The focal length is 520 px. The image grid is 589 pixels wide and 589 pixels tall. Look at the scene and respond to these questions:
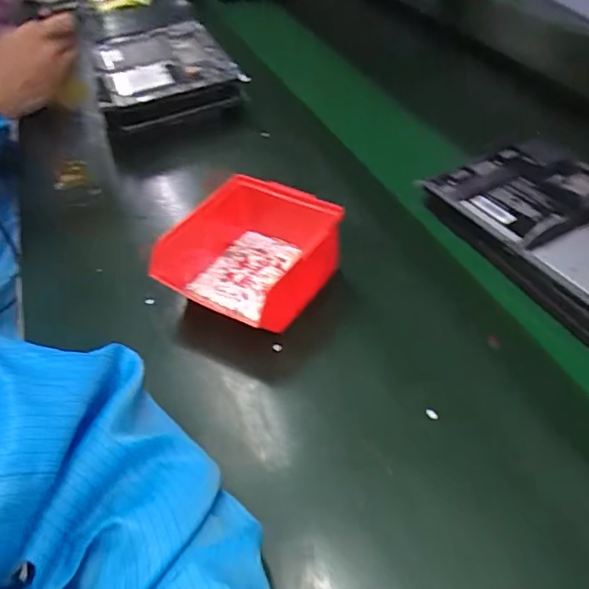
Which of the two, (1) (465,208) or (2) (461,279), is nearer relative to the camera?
(2) (461,279)

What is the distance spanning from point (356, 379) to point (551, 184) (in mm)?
307

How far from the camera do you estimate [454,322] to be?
43.7cm

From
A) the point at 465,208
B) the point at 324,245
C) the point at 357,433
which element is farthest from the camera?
the point at 465,208

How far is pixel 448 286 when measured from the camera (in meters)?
0.455

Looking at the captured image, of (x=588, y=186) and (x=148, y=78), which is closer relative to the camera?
(x=588, y=186)

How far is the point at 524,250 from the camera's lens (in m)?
0.472

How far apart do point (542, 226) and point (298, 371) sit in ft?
0.839

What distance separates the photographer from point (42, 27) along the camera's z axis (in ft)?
2.059

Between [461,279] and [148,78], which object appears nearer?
[461,279]

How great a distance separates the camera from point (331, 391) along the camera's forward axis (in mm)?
405

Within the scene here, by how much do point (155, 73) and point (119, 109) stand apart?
0.092 m

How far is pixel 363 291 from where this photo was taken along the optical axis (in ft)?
1.517

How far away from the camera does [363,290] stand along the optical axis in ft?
1.519

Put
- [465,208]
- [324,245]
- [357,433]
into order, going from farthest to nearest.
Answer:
[465,208]
[324,245]
[357,433]

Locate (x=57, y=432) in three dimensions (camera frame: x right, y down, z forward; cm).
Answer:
(-10.8, 6.3, 23.9)

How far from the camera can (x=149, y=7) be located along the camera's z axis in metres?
1.169

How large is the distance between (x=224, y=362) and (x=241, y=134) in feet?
1.243

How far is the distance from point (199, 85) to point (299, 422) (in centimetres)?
50.6

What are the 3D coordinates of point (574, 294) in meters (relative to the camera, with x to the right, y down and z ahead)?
(0.230, 0.000, 0.431)

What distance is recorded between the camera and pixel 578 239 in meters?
0.465

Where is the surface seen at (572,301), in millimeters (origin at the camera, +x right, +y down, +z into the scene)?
(229, 6, 431)

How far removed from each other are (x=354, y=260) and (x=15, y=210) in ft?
1.536
